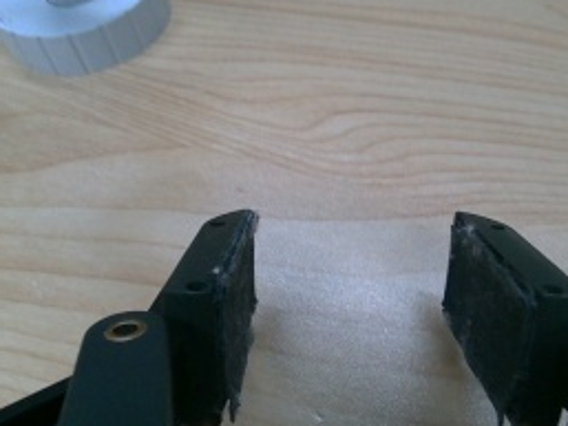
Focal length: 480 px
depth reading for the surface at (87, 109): 16 cm
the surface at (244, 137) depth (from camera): 15 cm
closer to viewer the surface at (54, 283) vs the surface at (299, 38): the surface at (54, 283)
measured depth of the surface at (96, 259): 13 cm
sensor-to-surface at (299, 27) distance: 17 cm
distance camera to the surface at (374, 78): 16 cm
